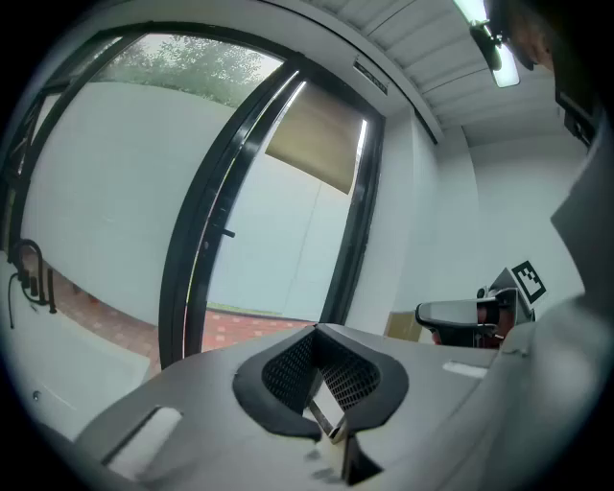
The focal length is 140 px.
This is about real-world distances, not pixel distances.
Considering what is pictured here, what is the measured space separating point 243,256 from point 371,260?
71.8 cm

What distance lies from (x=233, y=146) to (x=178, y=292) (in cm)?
64.7

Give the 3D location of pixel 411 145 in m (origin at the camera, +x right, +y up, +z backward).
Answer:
(0.705, 0.708, -0.759)

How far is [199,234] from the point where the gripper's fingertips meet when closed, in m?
0.587

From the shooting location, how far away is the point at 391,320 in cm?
62.3

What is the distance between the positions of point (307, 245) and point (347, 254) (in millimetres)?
277

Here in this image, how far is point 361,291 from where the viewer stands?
2.733 ft

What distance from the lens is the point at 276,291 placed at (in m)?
0.714

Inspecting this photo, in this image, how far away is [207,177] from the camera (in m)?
0.465

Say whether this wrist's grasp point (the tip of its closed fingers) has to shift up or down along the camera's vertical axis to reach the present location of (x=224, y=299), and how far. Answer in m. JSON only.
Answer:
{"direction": "down", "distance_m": 0.198}

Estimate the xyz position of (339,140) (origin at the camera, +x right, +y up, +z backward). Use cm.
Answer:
(19.8, 71.7, -83.3)

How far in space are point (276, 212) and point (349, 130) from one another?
834 millimetres

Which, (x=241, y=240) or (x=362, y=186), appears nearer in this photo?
(x=241, y=240)

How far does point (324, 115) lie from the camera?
772 millimetres

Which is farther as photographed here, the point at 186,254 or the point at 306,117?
the point at 306,117

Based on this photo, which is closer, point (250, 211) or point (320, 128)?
point (250, 211)

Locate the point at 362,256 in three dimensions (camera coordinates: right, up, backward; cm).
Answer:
(33.2, -6.2, -88.3)

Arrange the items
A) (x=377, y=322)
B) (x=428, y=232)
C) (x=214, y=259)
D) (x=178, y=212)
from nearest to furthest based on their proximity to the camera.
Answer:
(x=178, y=212), (x=214, y=259), (x=377, y=322), (x=428, y=232)

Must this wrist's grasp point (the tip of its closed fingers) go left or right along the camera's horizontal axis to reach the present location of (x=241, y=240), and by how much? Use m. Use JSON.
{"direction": "left", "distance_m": 0.326}

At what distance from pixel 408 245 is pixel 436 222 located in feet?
1.628

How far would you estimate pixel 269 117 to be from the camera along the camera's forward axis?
24.95 inches

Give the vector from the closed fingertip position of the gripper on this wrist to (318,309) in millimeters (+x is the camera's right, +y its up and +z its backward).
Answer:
(42, -321, -713)

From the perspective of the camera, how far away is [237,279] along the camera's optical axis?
2.071 feet

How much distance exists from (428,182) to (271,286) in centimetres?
125.1

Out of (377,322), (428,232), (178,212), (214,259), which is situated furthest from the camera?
(428,232)

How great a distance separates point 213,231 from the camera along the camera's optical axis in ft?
1.869

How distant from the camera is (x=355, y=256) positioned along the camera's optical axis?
876 mm
